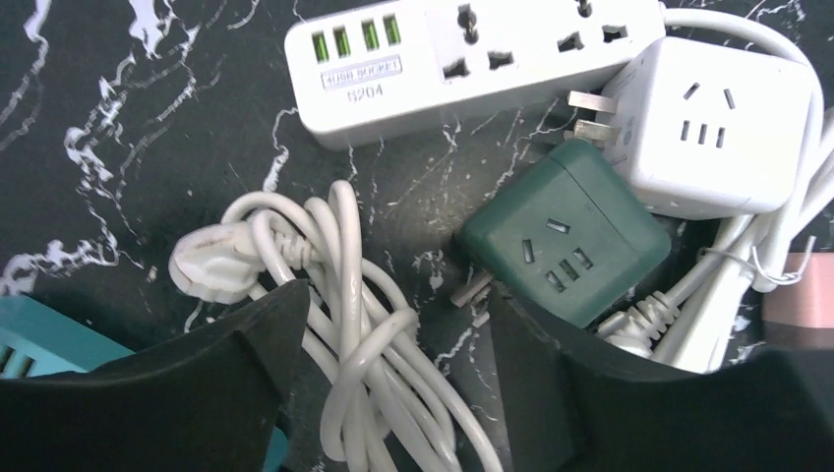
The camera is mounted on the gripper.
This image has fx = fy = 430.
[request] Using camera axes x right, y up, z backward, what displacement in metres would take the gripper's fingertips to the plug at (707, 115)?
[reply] (0.112, 0.062, -0.002)
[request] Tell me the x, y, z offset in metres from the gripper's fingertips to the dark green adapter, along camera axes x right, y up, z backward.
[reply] (0.060, 0.018, 0.000)
